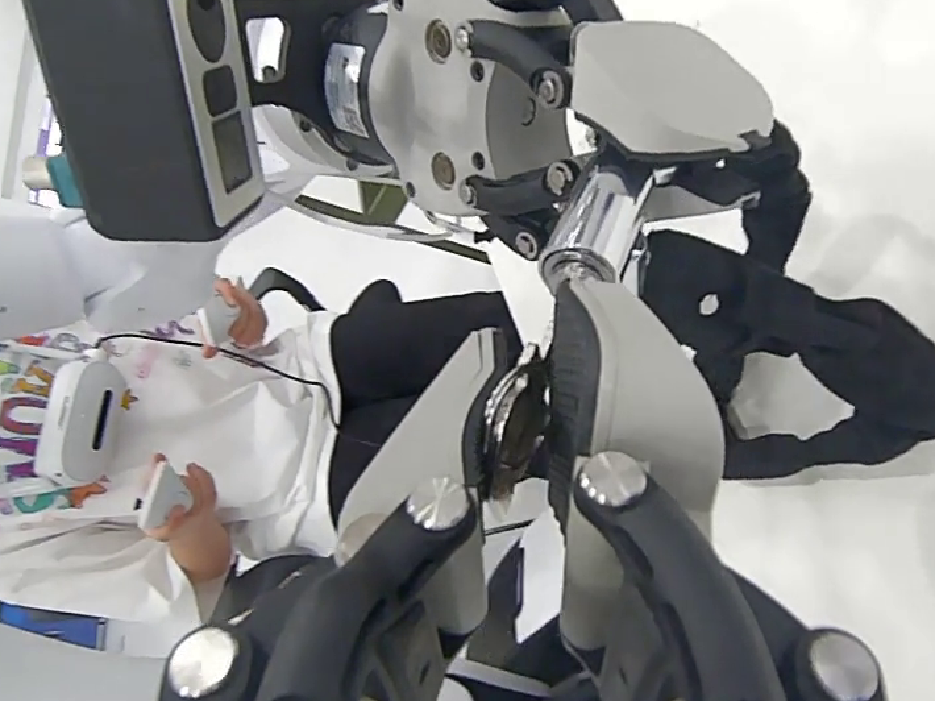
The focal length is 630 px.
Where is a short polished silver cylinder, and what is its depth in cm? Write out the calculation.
Pixel: (597, 233)
Endpoints: (562, 212), (635, 246)
Size in pixels = sqrt((635 - 562)^2 + (246 - 212)^2) = 81 px
Real size ≈ 1.9 cm
Depth = focal length * real size / size in pixels = 630 * 1.9 / 81 = 14.8 cm
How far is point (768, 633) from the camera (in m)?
0.07
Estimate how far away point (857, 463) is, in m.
0.25
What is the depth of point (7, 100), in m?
5.39
